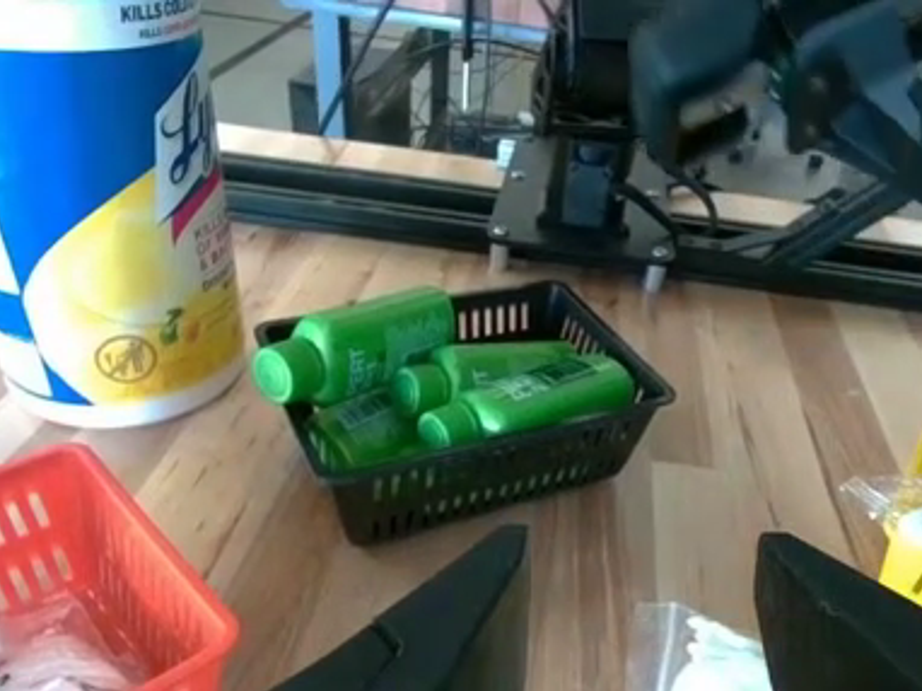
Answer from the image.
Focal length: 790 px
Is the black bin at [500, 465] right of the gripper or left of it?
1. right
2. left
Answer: 2
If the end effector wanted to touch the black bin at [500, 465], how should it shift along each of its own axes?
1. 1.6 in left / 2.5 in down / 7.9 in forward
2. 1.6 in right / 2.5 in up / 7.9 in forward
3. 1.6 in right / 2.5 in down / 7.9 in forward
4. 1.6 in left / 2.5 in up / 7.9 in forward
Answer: 1
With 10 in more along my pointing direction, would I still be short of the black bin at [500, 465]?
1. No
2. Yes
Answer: 1
